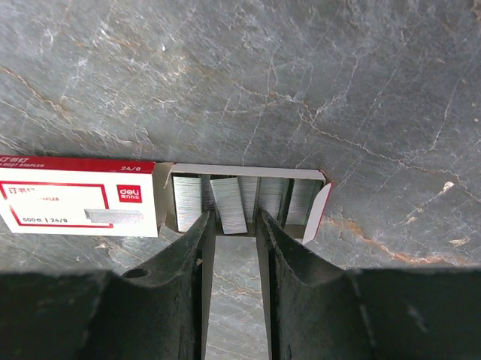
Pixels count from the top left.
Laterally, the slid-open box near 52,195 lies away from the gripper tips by 0.08m to the left.
